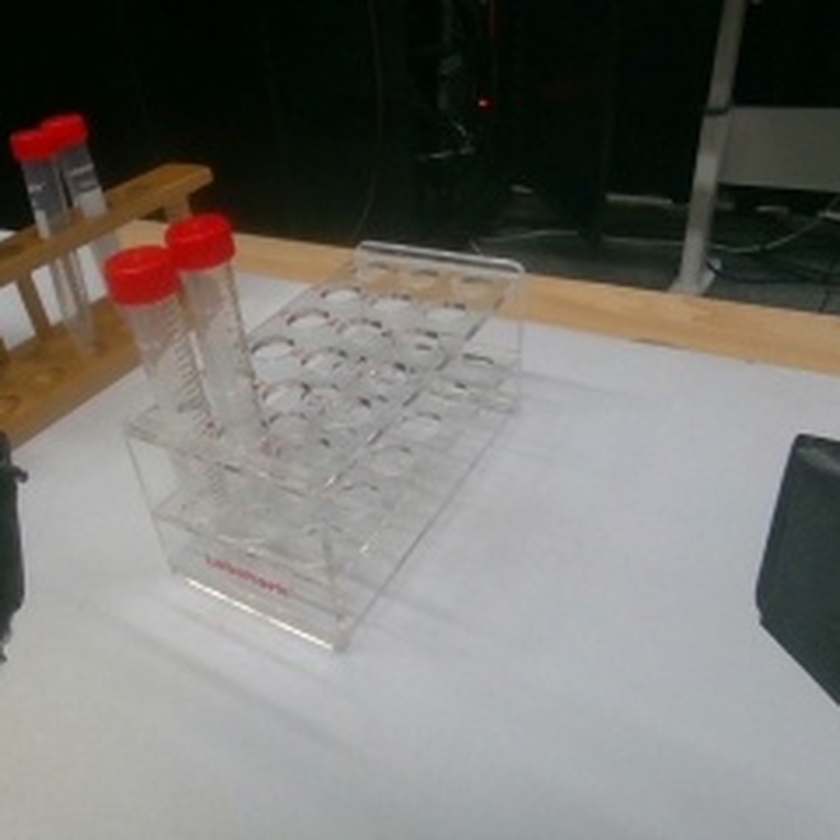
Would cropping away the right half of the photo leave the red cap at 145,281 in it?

yes

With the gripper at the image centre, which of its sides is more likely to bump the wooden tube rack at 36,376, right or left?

left

